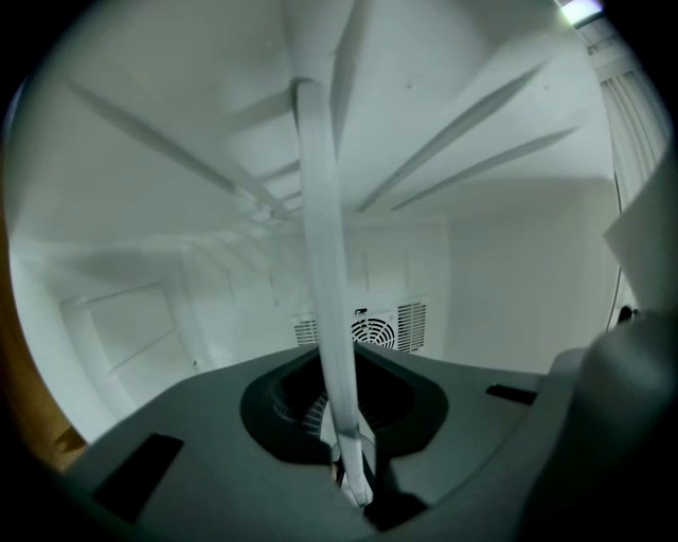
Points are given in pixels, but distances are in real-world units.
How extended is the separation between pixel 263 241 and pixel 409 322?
22.5 centimetres

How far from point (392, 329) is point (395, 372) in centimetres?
15.9

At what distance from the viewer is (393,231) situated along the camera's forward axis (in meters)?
0.20

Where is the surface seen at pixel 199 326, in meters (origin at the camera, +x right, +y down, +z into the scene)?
(-0.203, 0.084, 0.181)

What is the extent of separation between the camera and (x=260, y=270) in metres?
0.19

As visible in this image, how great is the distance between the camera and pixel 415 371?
0.06 m

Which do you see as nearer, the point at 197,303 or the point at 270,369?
the point at 270,369

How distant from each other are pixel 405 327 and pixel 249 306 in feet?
0.71

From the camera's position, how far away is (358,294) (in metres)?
0.20

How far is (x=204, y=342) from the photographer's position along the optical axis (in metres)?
0.18

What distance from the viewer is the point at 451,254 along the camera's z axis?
0.21m

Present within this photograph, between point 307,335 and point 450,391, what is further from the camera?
point 307,335

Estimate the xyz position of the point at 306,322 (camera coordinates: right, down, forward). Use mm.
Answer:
(-43, 69, 198)

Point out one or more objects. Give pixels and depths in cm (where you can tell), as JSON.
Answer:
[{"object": "white shelf", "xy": [323, 264]}, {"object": "vent grille", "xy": [388, 326], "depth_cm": 20.9}]

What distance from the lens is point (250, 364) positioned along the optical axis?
0.224 feet

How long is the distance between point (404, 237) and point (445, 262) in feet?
0.26

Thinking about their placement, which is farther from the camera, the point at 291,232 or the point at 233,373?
the point at 291,232

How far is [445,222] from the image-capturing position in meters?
0.20
